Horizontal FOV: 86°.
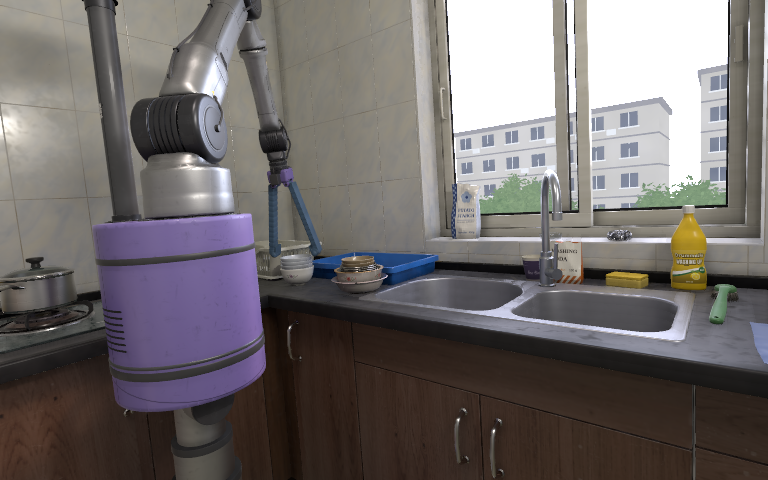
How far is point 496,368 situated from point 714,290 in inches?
22.44

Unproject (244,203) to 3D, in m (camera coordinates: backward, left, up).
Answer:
(-2.034, 0.683, 0.179)

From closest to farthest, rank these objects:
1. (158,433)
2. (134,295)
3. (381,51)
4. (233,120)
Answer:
1. (134,295)
2. (158,433)
3. (381,51)
4. (233,120)

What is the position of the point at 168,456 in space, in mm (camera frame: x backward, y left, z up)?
(-1218, 632, -635)

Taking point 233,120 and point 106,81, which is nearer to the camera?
point 106,81

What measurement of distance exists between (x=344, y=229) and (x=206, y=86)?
1.198 m

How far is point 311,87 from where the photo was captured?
2055 millimetres

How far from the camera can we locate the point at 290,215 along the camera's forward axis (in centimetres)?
225.1

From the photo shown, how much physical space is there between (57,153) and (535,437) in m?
1.749

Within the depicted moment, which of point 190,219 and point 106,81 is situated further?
point 106,81

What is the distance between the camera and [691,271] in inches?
43.52

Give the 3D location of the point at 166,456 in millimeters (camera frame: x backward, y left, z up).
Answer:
(-1214, 636, -633)

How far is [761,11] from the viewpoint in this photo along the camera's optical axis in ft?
3.656

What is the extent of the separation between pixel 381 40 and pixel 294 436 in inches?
63.60

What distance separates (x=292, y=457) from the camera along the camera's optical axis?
1.552 meters

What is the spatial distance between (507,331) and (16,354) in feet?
3.664

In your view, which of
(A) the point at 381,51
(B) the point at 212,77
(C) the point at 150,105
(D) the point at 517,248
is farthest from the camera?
(A) the point at 381,51

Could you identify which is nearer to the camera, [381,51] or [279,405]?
[279,405]

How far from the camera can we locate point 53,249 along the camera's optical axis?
1455 millimetres

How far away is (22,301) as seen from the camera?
3.689 feet

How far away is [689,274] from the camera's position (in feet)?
3.634

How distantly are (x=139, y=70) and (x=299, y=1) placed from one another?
0.836 metres

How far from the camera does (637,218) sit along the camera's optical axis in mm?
1392
